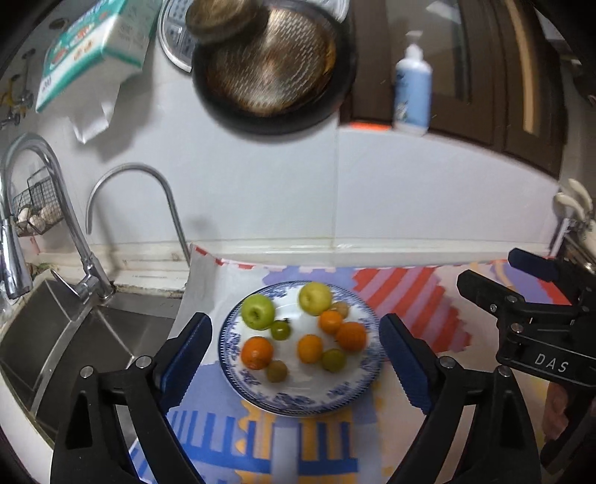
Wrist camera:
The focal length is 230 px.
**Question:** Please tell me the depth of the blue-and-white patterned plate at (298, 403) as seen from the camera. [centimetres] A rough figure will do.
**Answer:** 21

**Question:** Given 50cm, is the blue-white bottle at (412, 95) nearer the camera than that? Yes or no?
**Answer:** Yes

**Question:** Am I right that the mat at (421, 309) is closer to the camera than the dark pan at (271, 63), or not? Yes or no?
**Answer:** No

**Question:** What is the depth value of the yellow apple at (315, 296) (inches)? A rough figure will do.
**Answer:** 12

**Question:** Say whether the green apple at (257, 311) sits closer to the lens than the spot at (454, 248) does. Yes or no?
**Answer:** Yes

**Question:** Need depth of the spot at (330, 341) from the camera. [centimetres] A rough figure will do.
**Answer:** 29

